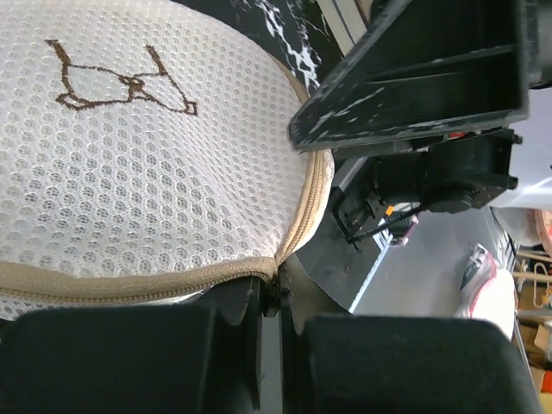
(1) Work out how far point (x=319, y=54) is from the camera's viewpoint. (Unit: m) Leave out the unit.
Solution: 0.382
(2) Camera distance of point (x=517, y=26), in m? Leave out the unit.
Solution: 0.111
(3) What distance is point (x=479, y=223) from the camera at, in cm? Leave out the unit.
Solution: 68.7
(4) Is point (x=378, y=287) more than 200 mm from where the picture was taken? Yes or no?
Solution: yes
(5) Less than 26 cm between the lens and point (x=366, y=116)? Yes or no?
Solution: yes
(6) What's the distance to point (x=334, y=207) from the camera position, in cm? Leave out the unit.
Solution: 39.0
